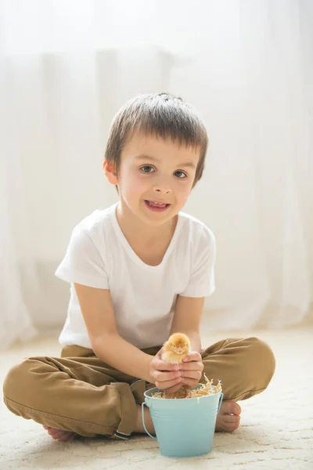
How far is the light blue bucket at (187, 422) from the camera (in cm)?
160.3
